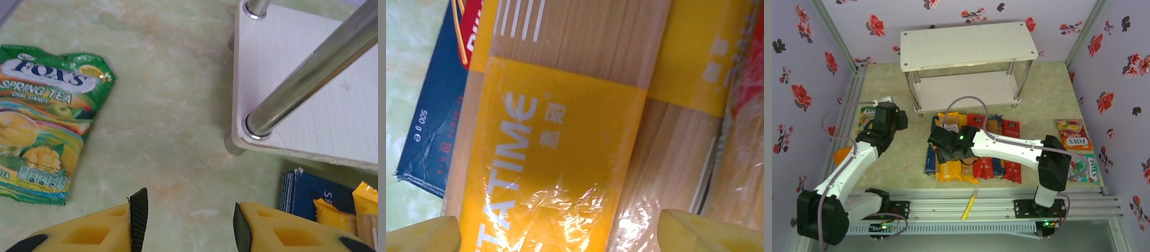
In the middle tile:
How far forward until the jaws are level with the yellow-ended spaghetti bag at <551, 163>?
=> 38mm in the pointing direction.
